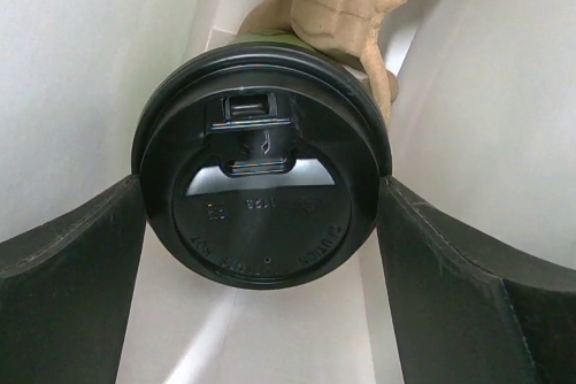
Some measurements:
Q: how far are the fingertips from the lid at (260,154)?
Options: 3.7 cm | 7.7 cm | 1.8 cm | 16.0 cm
1.8 cm
